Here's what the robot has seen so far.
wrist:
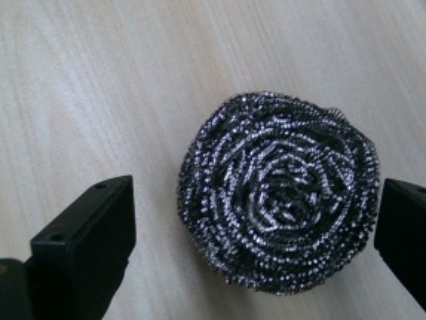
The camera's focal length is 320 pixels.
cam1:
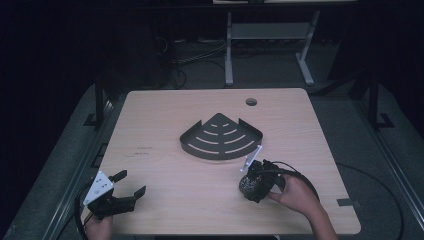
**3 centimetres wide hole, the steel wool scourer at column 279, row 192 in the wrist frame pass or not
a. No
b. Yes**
a. No

